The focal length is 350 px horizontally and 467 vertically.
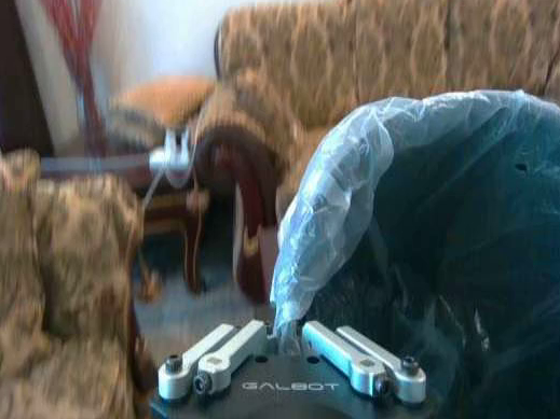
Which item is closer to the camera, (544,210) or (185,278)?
(544,210)

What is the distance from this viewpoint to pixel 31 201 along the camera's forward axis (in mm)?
846

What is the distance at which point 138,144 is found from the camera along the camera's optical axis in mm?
1772

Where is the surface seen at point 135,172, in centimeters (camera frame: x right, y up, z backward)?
(-64.9, 12.4, -153.2)

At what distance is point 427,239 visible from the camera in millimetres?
278

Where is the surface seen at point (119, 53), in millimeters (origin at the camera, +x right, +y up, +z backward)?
(-985, 718, -2069)

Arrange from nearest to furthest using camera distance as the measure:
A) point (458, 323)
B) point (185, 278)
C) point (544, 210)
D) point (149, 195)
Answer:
point (544, 210) < point (458, 323) < point (149, 195) < point (185, 278)

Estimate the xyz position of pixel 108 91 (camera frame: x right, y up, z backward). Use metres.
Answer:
(-1.076, 0.558, -2.119)

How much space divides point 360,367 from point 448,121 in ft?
0.435

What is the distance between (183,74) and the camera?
7.049ft

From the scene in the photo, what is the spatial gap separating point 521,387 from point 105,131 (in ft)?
6.864

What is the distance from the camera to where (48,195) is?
91.2 cm

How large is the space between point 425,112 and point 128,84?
2223mm

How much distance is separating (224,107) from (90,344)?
914 mm

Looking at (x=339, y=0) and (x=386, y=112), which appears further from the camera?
(x=339, y=0)

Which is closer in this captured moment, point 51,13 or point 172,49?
point 51,13

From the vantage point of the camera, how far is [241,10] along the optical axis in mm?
1861

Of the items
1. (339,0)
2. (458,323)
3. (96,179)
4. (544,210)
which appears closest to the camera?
(544,210)

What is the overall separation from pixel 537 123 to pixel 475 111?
3.7 cm

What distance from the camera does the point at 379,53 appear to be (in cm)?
195.2

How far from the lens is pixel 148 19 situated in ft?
6.682

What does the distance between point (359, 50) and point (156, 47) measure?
120.3 centimetres

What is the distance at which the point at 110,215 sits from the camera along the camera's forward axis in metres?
0.916
